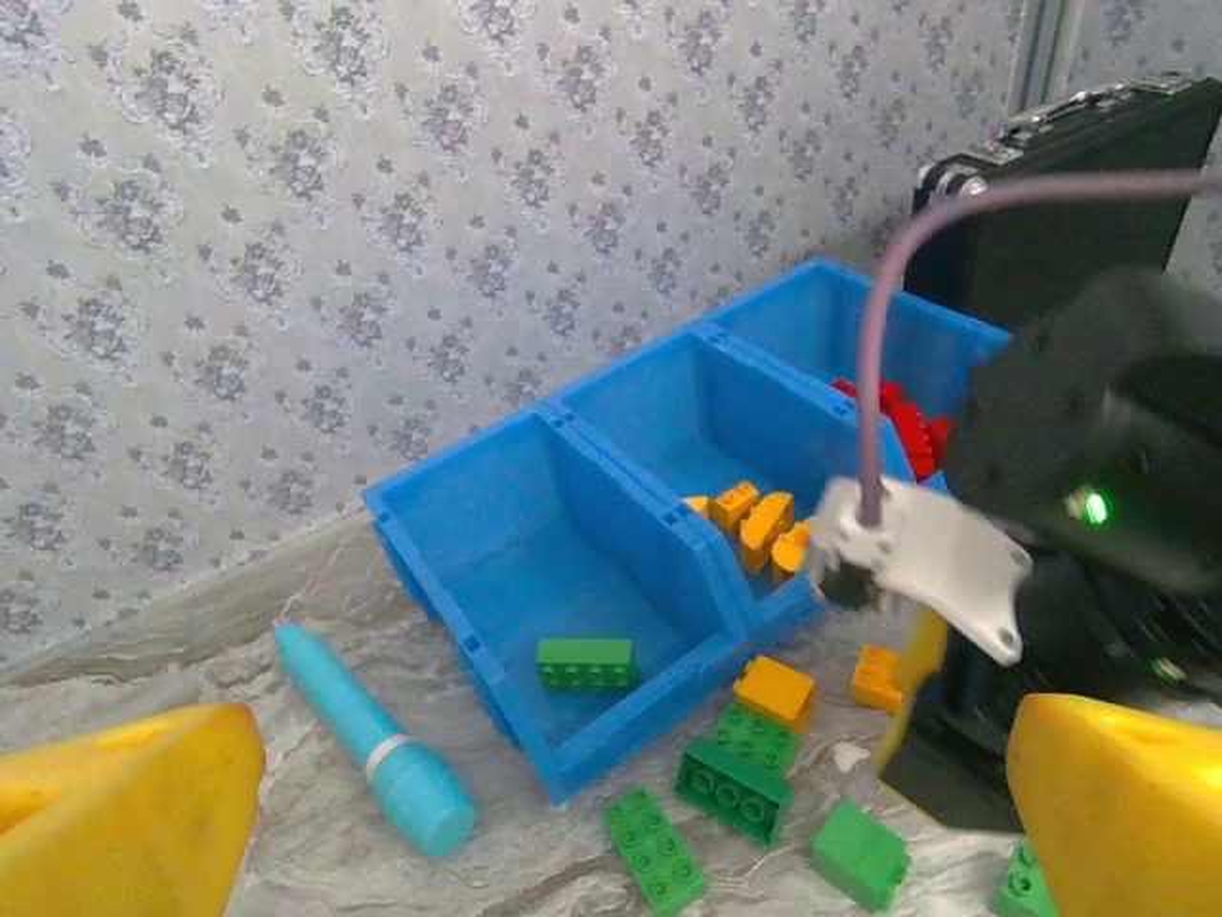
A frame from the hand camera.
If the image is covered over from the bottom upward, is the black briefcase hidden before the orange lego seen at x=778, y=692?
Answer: no
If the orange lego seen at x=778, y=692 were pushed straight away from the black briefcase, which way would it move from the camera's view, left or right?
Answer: left
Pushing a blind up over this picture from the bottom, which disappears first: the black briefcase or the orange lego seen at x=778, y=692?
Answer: the orange lego
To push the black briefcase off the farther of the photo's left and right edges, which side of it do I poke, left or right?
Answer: right
